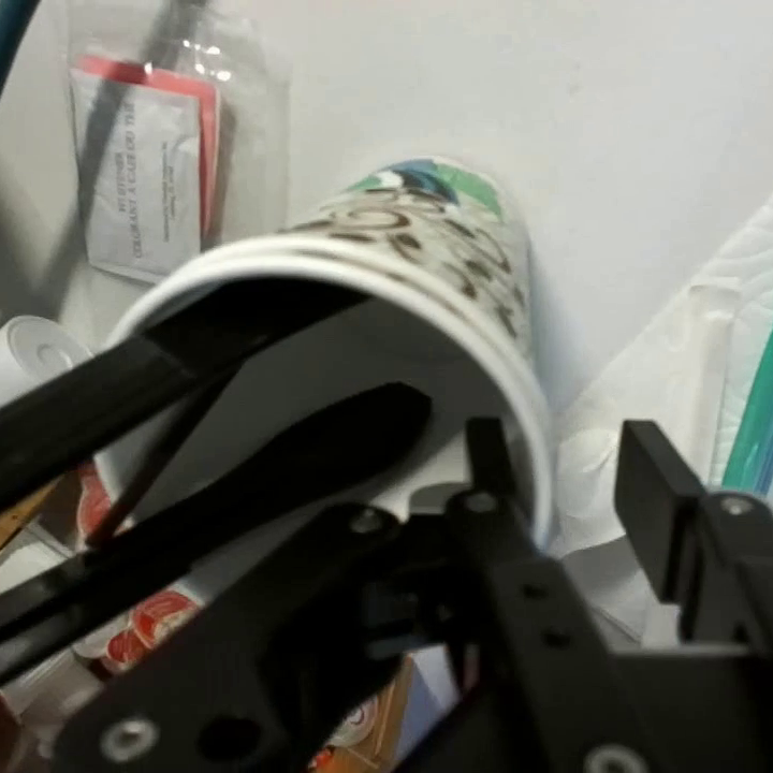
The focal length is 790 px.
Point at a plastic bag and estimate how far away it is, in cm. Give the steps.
Location: (175, 78)
Edge pixels: (77, 140), (286, 140)
Span in the image = 286 − 77 = 209 px
True span ≈ 6.8 cm
Depth = focal length × true span ÷ span in the image = 790 × 6.8 ÷ 209 = 25.7 cm
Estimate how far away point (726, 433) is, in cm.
25.5
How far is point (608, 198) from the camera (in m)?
0.234
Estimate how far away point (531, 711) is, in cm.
7.4
